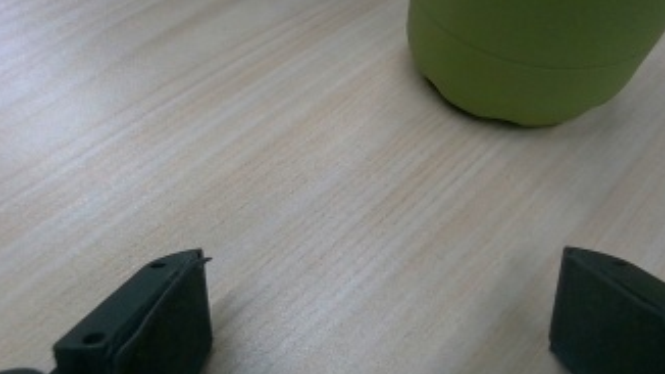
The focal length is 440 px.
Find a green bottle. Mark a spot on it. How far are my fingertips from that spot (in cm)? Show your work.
Where the fingertips would meet: at (384, 270), depth ≈ 11.4 cm
Green bottle: at (529, 58), depth ≈ 11.1 cm
Forward = object depth − fingertip depth = 11.1 − 11.4 = -0.3 cm
Right of the fingertips ≈ 3.6 cm
Down from the fingertips ≈ -5.4 cm
Total distance = √(forward² + right² + down²) = √((-0.3)² + 3.6² + (-5.4)²) = 6.5 cm
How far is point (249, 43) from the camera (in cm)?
15.4
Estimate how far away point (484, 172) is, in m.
0.128
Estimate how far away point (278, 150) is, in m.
0.131
